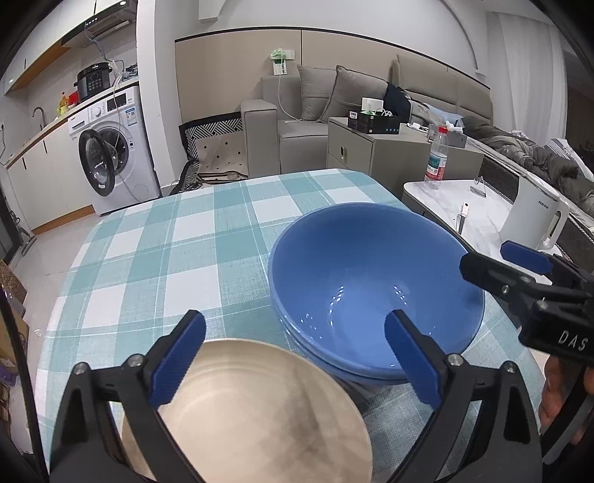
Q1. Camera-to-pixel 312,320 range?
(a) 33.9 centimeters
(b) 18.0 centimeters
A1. b

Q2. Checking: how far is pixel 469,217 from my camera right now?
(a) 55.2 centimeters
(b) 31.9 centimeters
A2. a

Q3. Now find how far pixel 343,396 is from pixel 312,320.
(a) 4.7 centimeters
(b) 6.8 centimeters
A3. b

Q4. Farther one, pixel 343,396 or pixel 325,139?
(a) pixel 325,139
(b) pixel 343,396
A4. a

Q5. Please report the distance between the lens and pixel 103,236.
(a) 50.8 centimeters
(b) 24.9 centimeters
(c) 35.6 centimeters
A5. c

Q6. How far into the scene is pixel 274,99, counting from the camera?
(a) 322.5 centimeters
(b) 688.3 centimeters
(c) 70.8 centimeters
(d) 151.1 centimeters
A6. d

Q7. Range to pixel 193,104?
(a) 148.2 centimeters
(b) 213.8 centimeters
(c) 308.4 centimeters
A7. a

